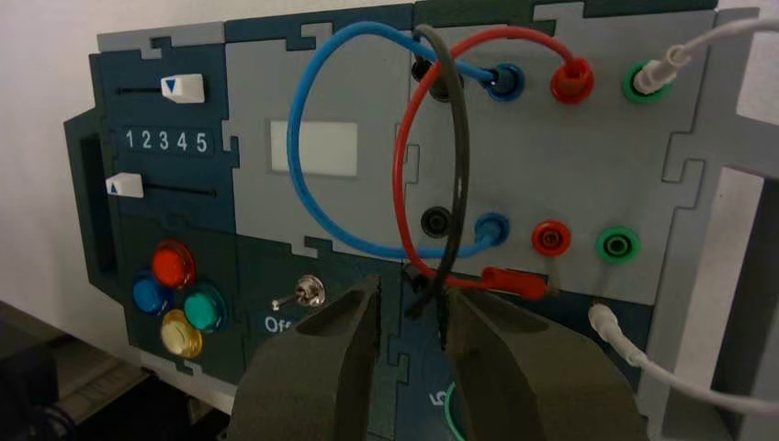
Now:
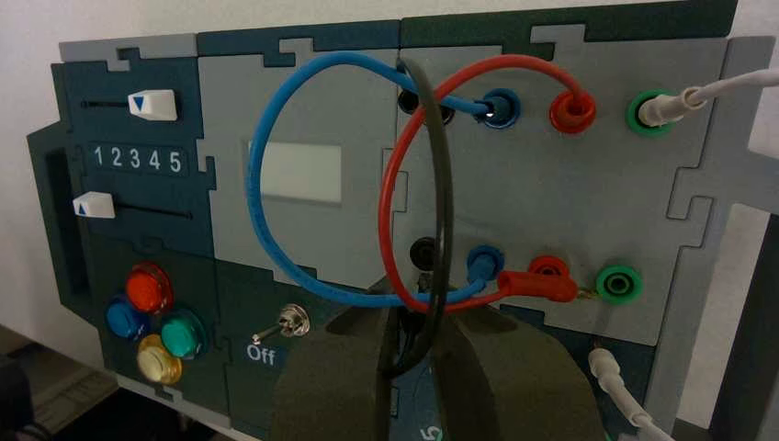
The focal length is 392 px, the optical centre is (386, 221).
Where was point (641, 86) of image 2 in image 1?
[636, 58]
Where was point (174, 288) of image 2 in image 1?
[197, 264]
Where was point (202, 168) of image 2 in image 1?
[226, 147]
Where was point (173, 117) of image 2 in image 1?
[201, 99]
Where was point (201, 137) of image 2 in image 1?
[226, 118]
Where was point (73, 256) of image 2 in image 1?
[103, 237]
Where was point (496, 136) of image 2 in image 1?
[501, 108]
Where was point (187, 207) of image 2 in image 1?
[212, 185]
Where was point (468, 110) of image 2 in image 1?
[475, 76]
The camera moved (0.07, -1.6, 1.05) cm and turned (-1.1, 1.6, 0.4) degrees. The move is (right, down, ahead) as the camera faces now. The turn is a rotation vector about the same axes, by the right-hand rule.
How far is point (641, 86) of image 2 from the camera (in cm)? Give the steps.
Same point in image 1: (636, 58)
Lens distortion: small
Without the rotation = (636, 58) rotated by (1.1, -1.6, -0.4) degrees = (622, 50)
Shift in y = 50 - 86 = -36 px
Pixels from centre = 50 - 221 = -171 px
Depth = (focal length * move down - pixels from centre * move ahead) / shift = (392 * (-1.6) - (-171) * 1.05) / (-36) = (-627.2 - (-179.55)) / (-36) = -447.65 / (-36) = 12.4 cm
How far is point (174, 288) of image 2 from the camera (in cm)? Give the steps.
Same point in image 1: (197, 264)
Lens distortion: small
Without the rotation = (197, 264) rotated by (1.1, -1.6, -0.4) degrees = (184, 258)
Shift in y = 258 - 288 = -30 px
Pixels from centre = 258 - 221 = 37 px
Depth = (focal length * move down - pixels from centre * move ahead) / shift = (392 * (-1.6) - 37 * 1.05) / (-30) = (-627.2 - 38.85) / (-30) = -666.05 / (-30) = 22.2 cm
